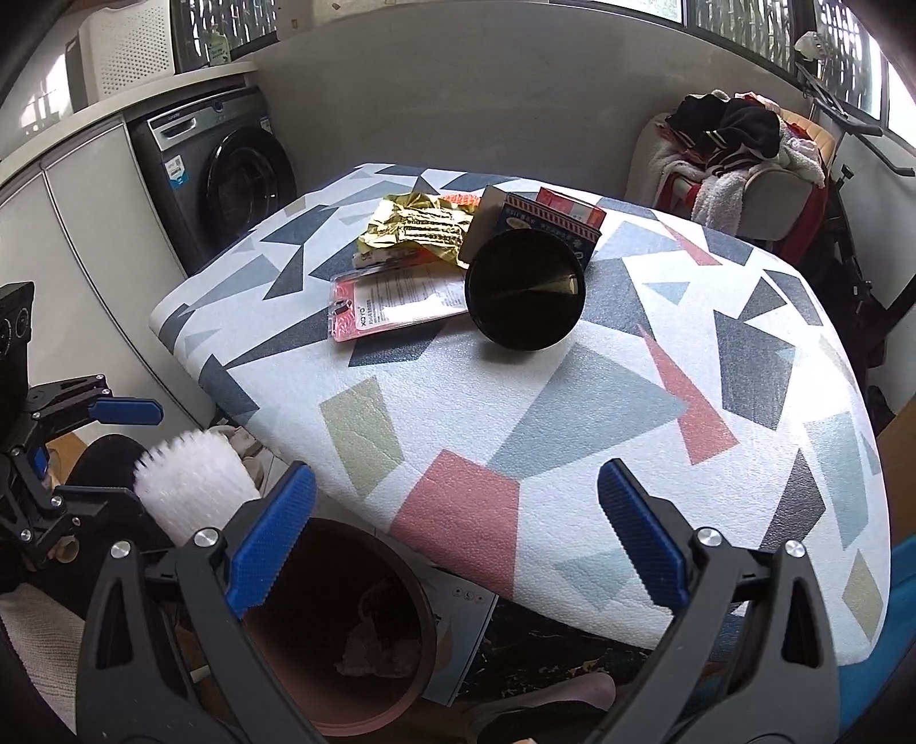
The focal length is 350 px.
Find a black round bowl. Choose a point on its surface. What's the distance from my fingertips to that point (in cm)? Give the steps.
Where the fingertips would meet: at (461, 464), depth ≈ 12.9 cm
Black round bowl: at (522, 283), depth ≈ 25.8 cm
Ahead = object depth − fingertip depth = 25.8 − 12.9 = 12.9 cm
Right of the fingertips ≈ 4.8 cm
Down from the fingertips ≈ -10.0 cm
Total distance = √(ahead² + right² + down²) = √(12.9² + 4.8² + (-10.0)²) = 17.0 cm
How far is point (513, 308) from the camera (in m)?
0.264
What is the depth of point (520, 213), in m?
0.265
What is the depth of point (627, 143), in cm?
99.5
